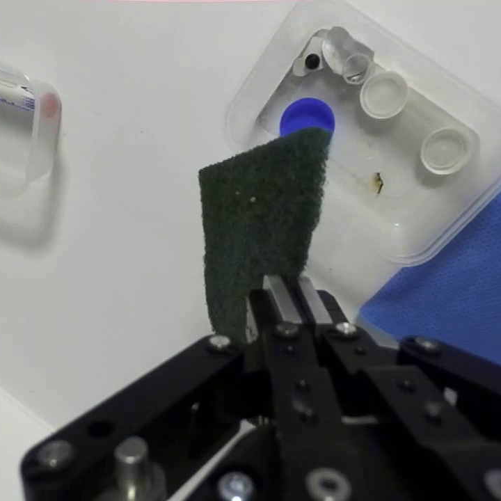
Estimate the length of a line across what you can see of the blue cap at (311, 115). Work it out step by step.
True size ≈ 3.7 cm
Opposite edges: (281, 117), (333, 114)
Apparent size = sqrt((333 - 281)^2 + (117 - 114)^2) = 52 px
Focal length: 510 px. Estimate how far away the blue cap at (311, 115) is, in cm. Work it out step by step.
Distance from the camera = focal length * true size / apparent size = 510 * 3.7 / 52 = 36.3 cm
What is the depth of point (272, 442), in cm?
9.4
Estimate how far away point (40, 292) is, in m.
0.500
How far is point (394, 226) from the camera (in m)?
0.383
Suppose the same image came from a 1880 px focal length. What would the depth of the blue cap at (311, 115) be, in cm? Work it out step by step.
Distance from the camera = focal length * true size / apparent size = 1880 * 3.7 / 52 = 133.8 cm
